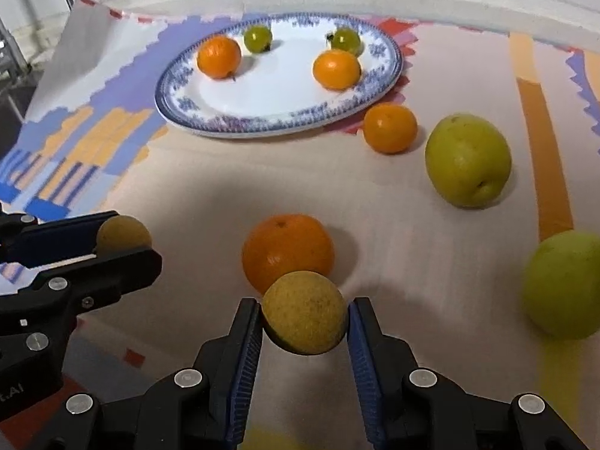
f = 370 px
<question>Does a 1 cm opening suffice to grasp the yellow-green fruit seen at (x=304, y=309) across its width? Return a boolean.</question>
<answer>false</answer>
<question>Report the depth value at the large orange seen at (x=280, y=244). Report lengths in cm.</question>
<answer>15.7 cm</answer>
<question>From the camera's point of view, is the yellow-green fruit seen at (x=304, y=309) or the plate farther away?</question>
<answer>the plate</answer>
